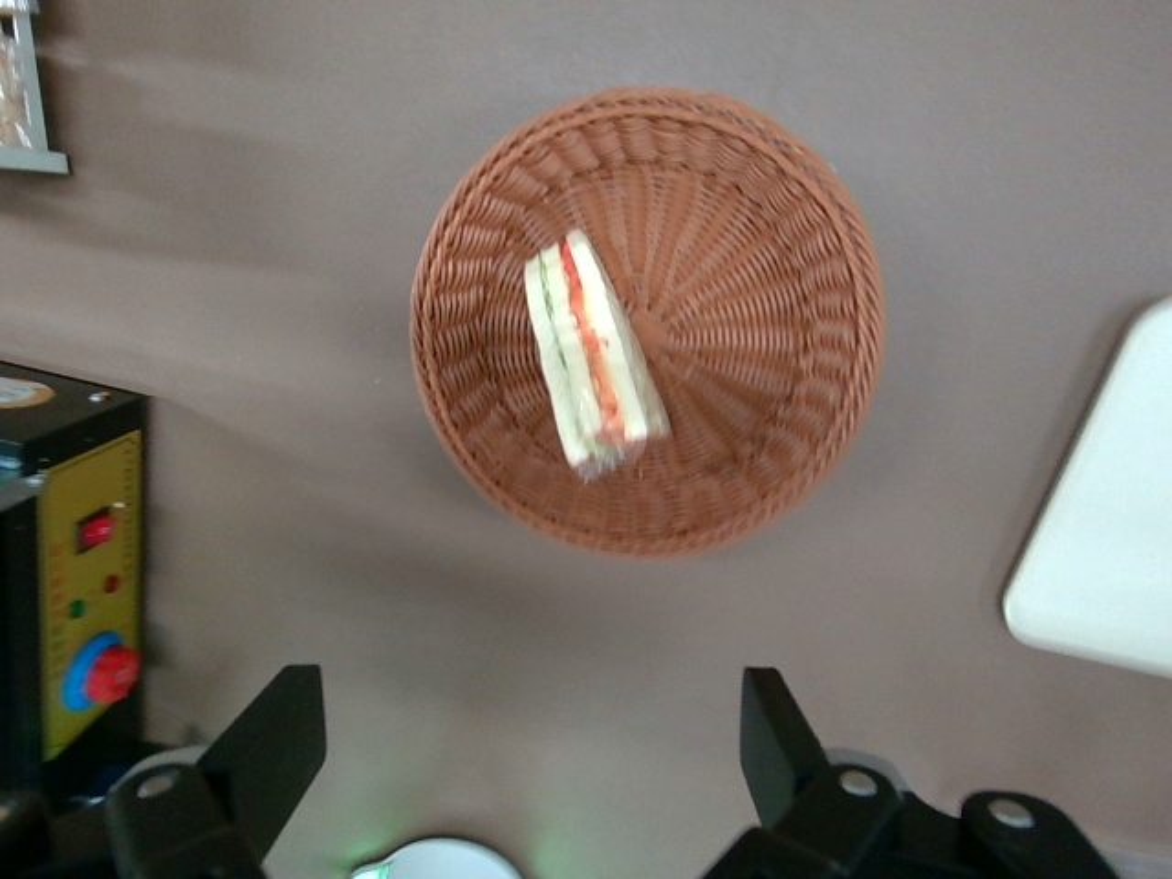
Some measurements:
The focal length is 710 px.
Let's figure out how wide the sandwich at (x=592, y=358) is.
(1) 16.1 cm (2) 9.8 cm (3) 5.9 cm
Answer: (3)
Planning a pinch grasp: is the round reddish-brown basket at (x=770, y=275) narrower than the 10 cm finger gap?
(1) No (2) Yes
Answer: (1)
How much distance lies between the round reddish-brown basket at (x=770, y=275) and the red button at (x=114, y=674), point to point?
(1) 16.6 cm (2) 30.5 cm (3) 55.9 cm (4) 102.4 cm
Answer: (3)
